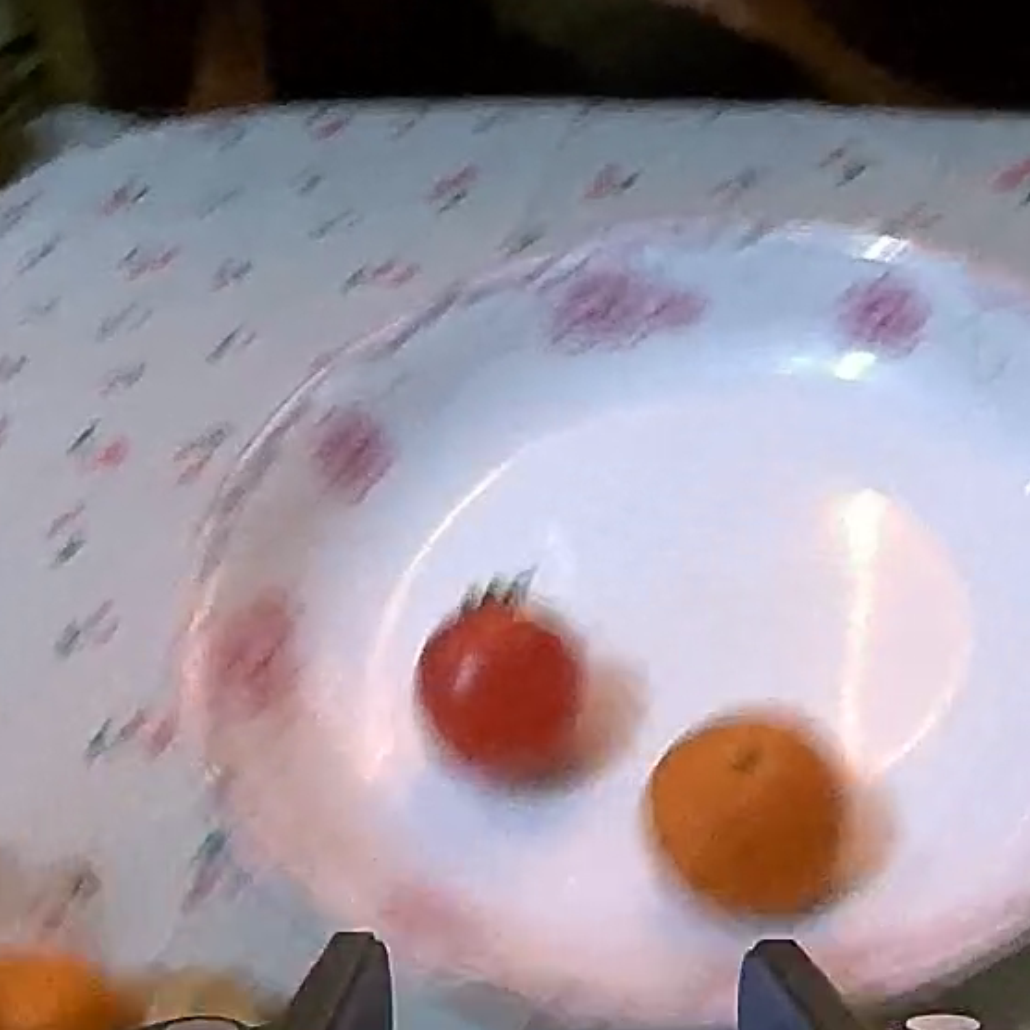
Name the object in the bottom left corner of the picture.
An orange fruit, partly cut off
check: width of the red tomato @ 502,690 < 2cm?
No
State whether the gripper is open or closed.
The gripper is open.
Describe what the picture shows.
A red tomato and an orange fruit sit on a white plate with pink floral decoration, on a patterned tablecloth, with another orange object partly visible at the lower left and gripper jaws at the bottom edge.
